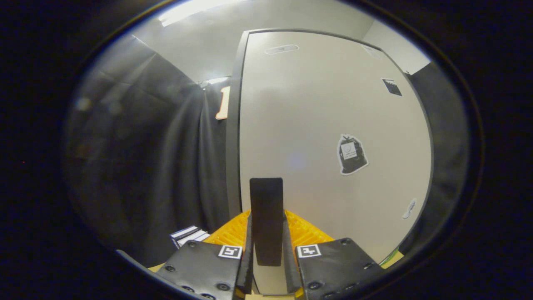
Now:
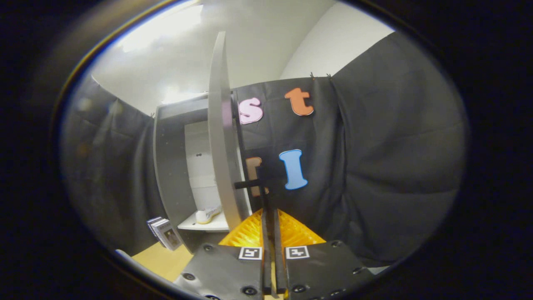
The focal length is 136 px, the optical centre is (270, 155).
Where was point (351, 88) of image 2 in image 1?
[429, 94]
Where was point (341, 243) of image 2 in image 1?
on the gripper
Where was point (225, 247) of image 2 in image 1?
on the gripper
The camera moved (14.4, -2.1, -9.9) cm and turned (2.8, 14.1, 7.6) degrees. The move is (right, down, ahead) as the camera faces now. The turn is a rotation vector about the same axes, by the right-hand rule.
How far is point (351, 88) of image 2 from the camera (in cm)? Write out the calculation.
Match in image 1: (429, 94)
Lens distortion: too large to triangulate
Depth ≈ 30.1 cm
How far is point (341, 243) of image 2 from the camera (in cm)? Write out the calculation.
Match in image 1: it moves with the camera, so can't triangulate
Depth ≈ 5.9 cm
